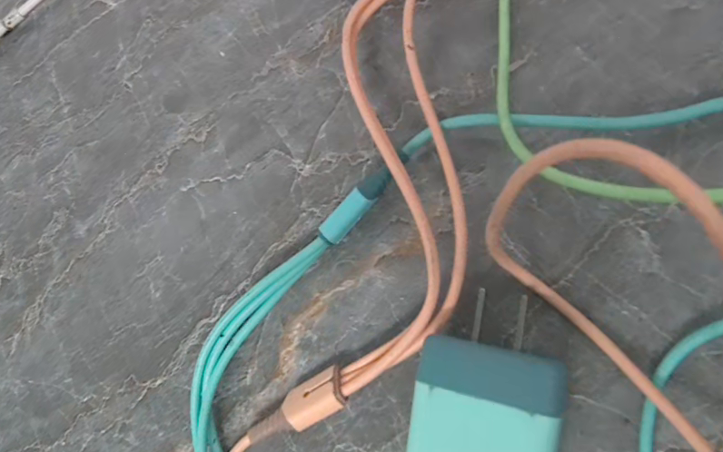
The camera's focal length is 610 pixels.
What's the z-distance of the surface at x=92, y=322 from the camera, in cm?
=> 26.6 centimeters
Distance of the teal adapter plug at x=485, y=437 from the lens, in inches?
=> 6.7 inches
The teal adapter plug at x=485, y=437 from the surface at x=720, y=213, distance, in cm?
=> 8.7 centimeters
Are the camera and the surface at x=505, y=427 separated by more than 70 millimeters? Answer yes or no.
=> yes
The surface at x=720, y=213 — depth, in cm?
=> 17.0 centimeters
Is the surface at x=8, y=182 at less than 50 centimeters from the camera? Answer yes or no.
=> yes
